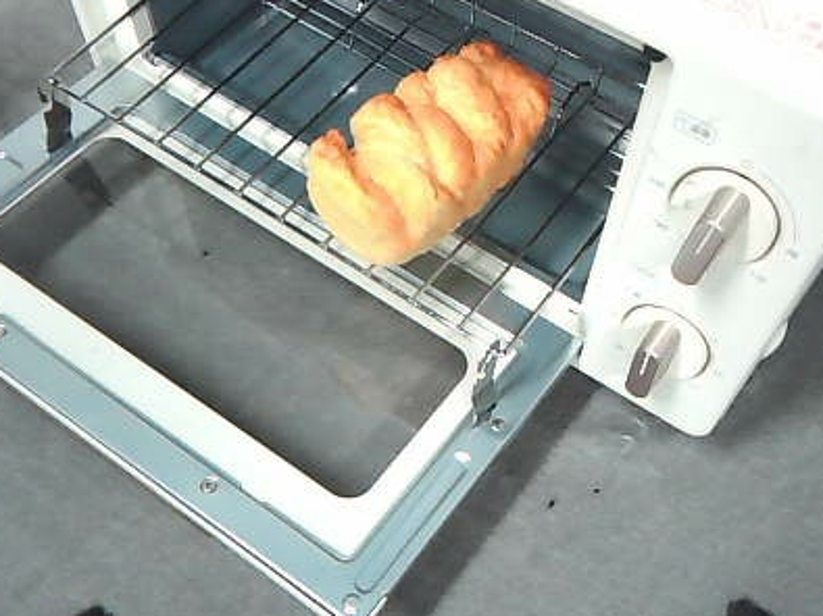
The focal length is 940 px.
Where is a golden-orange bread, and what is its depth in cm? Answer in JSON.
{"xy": [438, 142], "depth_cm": 36.2}
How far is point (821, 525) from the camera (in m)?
0.42
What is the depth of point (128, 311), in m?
0.47
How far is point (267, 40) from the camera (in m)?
0.52
